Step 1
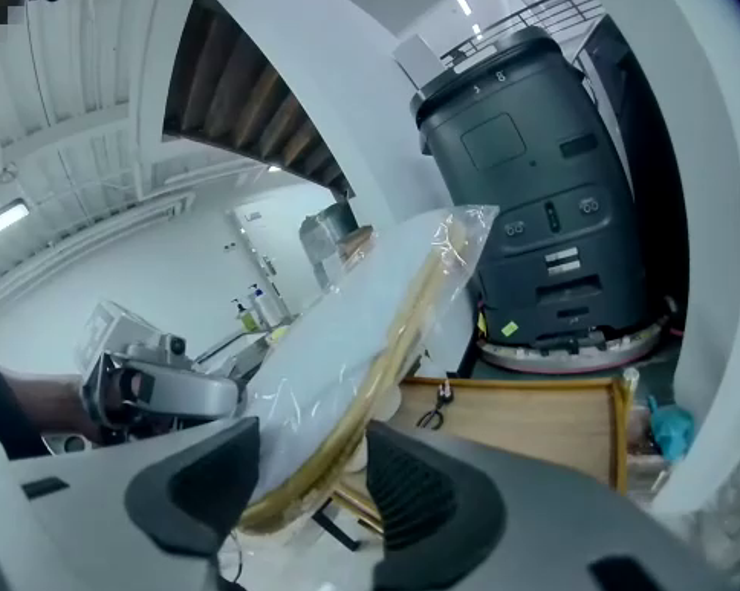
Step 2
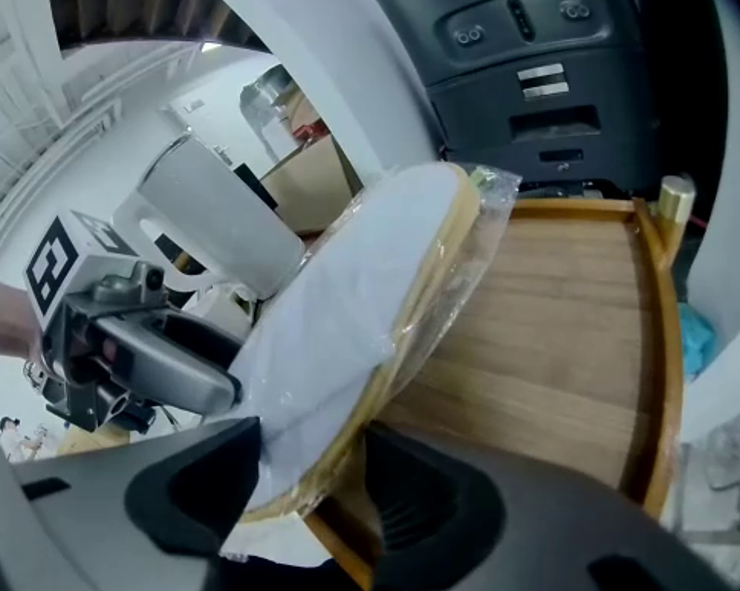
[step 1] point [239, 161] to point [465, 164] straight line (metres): 3.05
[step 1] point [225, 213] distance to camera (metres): 3.00
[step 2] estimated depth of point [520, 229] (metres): 0.19
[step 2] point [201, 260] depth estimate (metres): 0.28
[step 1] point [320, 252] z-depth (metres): 2.04
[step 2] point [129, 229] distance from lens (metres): 0.19
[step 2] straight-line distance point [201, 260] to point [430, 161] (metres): 0.83
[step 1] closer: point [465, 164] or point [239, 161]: point [465, 164]
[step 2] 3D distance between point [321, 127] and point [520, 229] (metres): 1.14
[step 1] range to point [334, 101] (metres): 0.65
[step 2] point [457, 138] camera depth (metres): 0.56
